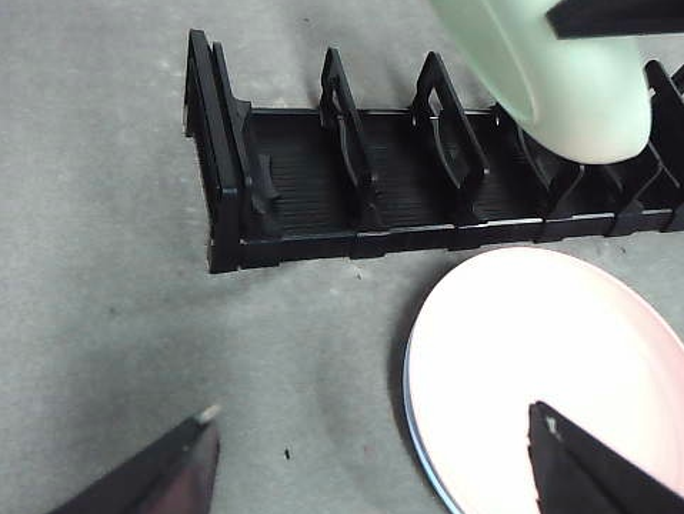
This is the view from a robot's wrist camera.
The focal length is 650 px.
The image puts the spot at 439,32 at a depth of 57.0 cm.
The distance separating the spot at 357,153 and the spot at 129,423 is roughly 19.3 cm.
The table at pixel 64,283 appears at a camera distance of 36.5 cm.
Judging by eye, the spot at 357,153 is 38.3 cm from the camera.
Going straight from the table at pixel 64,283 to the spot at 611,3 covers 31.1 cm.
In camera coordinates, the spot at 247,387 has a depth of 35.8 cm.
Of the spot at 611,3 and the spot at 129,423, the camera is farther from the spot at 129,423.
